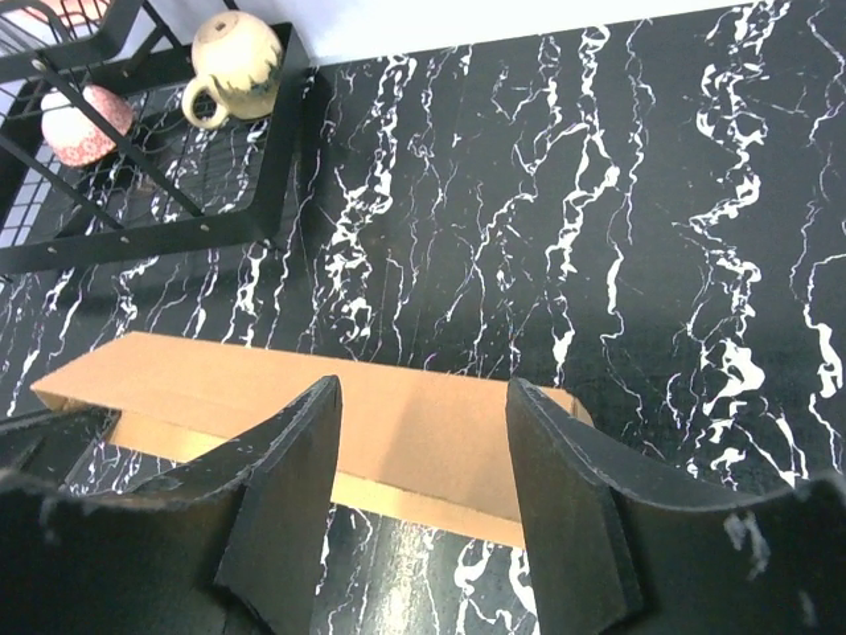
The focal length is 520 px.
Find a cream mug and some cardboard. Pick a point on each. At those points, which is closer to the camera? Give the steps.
Cream mug: pixel (235, 52), depth ≈ 54.6 cm
Cardboard: pixel (424, 457), depth ≈ 19.1 cm
Depths: 19.1 < 54.6
Closer to the camera: cardboard
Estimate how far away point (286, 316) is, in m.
0.507
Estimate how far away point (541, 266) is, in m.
0.441
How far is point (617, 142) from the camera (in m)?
0.461
